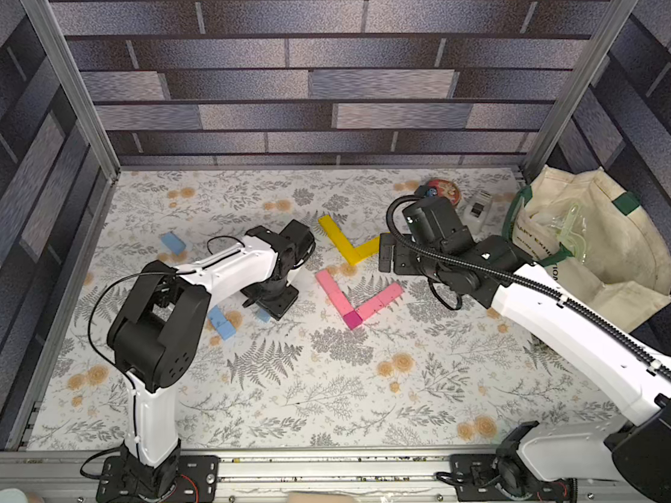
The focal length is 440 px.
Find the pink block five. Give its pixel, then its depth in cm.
(328, 284), 100.2 cm
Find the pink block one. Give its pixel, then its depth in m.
(388, 295), 0.983 m
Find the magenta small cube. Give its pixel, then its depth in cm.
(353, 318), 94.3 cm
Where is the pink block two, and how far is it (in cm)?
(370, 307), 95.9 cm
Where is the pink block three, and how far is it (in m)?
(340, 299), 0.972 m
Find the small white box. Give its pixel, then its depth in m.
(475, 211), 1.087 m
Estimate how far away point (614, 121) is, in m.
0.948
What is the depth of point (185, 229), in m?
1.104
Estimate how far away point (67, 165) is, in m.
1.052
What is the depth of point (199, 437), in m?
0.803
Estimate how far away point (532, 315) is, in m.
0.500
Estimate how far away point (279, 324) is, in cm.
94.3
